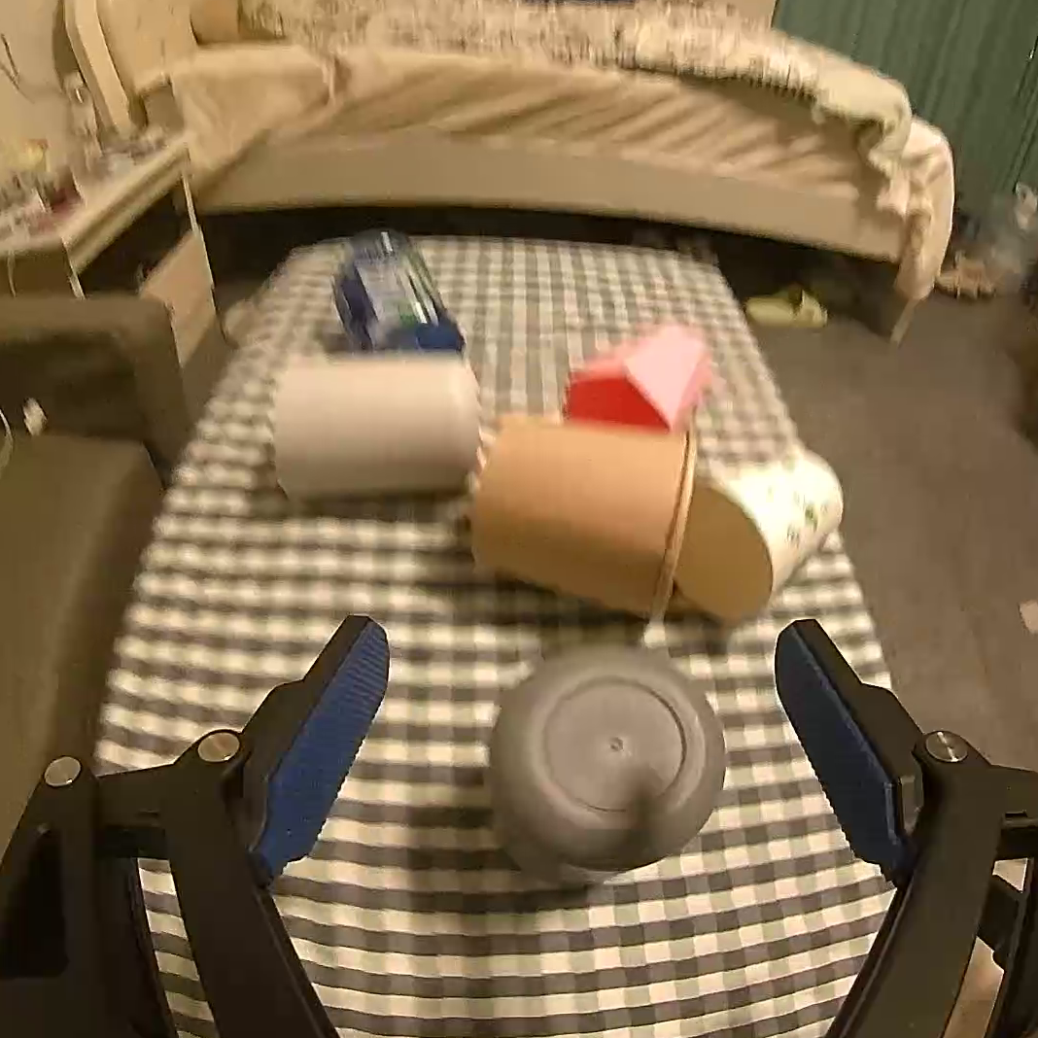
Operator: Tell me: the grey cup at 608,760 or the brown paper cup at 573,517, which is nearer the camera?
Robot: The grey cup.
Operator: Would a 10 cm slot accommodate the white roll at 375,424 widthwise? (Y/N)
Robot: Y.
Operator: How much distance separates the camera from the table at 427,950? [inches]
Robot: 6.7 in.
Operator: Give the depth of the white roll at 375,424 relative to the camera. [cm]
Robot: 27.3 cm.
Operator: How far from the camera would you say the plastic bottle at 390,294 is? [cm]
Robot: 33.6 cm.
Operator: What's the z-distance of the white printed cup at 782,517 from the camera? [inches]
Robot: 10.3 in.
